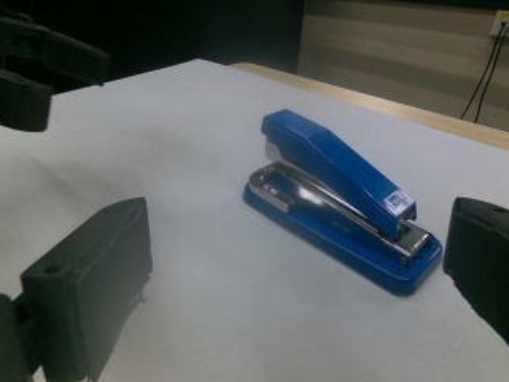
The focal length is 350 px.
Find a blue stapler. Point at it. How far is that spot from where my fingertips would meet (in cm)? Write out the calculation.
Where the fingertips would meet: at (292, 210), depth ≈ 11.2 cm
Blue stapler: at (320, 191), depth ≈ 22.0 cm
Ahead = object depth - fingertip depth = 22.0 - 11.2 = 10.8 cm
Right of the fingertips ≈ 2.6 cm
Down from the fingertips ≈ -0.6 cm
Total distance = √(ahead² + right² + down²) = √(10.8² + 2.6² + (-0.6)²) = 11.1 cm
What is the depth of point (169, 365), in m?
0.154
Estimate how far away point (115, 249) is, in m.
0.074
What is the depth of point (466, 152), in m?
0.313
